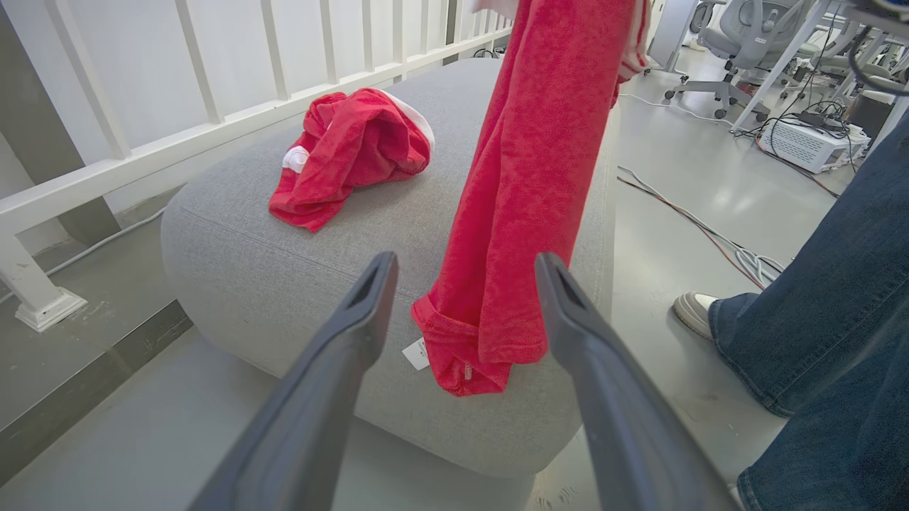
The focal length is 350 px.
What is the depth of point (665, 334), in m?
0.74
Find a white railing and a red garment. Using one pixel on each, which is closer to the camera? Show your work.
White railing: pixel (96, 179), depth ≈ 53.0 cm
Red garment: pixel (364, 143), depth ≈ 33.9 cm
Depths: 33.9 < 53.0
Closer to the camera: red garment
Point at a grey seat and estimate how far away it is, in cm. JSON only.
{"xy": [260, 274], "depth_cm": 35.9}
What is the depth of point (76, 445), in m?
0.45
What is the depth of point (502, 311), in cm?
24.7
